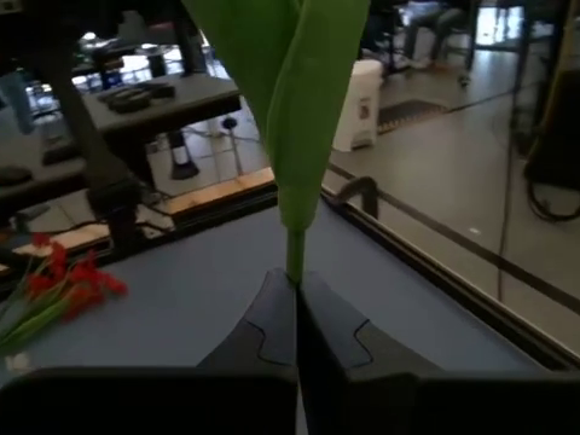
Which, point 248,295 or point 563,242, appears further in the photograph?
point 563,242

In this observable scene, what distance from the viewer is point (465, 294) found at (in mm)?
498

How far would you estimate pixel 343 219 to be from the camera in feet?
2.301

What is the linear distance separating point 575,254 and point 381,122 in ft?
7.060

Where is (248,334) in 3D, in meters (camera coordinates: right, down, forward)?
(-0.007, 0.020, 0.068)

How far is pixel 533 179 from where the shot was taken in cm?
231.6

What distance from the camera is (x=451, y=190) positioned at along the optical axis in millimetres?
2489

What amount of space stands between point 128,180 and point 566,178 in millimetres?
2344

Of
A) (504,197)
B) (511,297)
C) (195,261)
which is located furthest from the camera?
(504,197)

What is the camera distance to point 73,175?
914 millimetres

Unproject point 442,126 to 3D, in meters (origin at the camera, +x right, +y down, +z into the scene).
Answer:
(1.271, -0.763, 3.410)

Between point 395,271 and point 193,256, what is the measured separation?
12.72 inches

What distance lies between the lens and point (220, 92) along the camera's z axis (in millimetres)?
1095

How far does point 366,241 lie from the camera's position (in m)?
0.640

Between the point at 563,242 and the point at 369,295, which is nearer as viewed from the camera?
the point at 369,295

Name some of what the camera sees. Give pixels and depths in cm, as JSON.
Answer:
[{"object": "green-leaved flower", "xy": [289, 109], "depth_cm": 7.9}]

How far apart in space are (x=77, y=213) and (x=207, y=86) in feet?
1.820

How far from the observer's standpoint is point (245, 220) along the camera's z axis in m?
0.740
